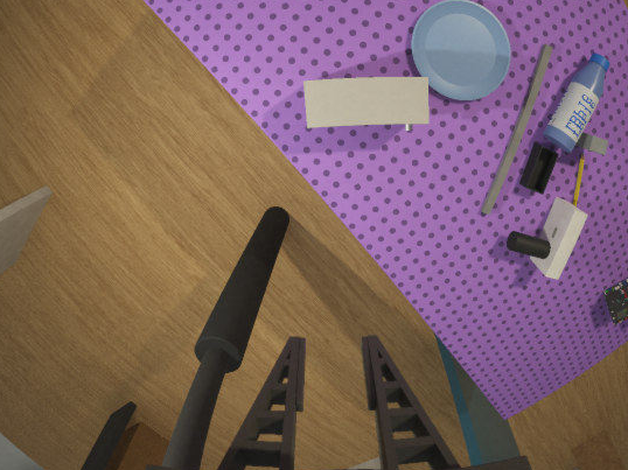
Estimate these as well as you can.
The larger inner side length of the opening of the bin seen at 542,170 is 0.06 meters.
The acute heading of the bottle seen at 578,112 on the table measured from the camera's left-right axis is 64 degrees.
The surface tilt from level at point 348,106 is 0 degrees.
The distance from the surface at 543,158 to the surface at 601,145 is 0.09 meters.
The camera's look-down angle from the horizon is 66 degrees.
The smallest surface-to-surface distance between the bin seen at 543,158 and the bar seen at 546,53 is 0.03 meters.
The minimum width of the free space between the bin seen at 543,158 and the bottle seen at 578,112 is 0.01 meters.
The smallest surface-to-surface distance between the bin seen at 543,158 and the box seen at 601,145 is 0.04 meters.
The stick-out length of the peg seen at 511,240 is 0.06 meters.
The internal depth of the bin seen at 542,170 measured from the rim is 0.02 meters.
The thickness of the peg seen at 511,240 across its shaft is 0.03 meters.
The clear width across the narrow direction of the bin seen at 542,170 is 0.03 meters.
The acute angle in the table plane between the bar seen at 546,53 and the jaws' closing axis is 73 degrees.
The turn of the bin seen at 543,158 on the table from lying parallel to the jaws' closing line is 75 degrees.
